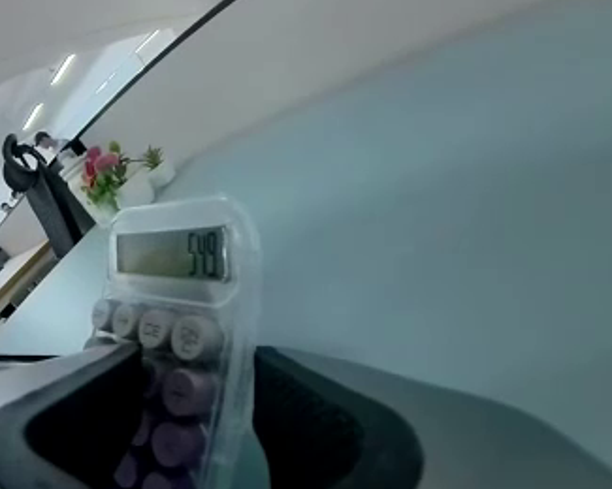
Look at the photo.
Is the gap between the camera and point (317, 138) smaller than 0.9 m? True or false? true
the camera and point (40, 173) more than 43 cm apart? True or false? true
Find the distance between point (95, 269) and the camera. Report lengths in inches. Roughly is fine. Its depth is about 15 in.
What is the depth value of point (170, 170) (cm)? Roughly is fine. 54 cm from the camera.
